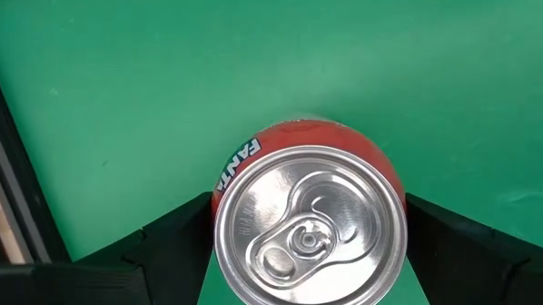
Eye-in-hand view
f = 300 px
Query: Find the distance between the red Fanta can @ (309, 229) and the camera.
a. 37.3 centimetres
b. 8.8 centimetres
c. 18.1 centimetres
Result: b. 8.8 centimetres
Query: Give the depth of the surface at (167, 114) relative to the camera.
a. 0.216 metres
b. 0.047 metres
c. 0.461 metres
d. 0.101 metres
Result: a. 0.216 metres
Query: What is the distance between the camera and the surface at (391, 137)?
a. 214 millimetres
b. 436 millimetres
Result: a. 214 millimetres
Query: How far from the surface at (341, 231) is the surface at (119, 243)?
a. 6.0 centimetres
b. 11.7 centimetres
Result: a. 6.0 centimetres
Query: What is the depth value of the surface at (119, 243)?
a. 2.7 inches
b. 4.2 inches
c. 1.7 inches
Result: a. 2.7 inches
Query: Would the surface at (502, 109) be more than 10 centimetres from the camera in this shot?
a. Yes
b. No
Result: a. Yes
